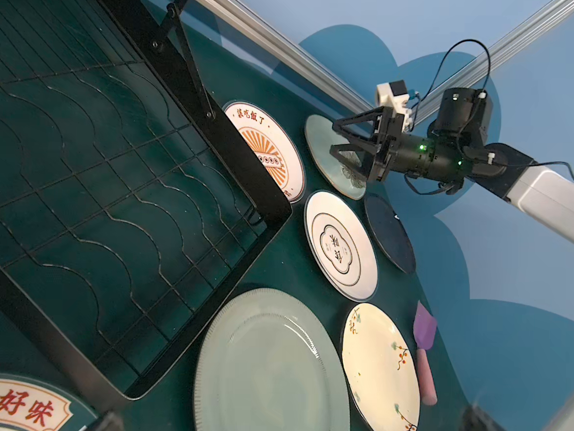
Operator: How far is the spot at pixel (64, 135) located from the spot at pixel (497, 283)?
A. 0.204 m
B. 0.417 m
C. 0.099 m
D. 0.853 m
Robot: D
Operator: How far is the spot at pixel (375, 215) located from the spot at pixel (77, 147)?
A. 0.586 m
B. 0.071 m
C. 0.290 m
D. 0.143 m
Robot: A
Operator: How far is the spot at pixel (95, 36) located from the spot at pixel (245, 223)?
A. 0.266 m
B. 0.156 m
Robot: A
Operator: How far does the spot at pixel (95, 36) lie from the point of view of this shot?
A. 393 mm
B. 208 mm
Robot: A
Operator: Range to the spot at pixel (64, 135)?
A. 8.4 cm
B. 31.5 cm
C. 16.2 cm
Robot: B
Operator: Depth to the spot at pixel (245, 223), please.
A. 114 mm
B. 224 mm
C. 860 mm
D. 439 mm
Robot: D
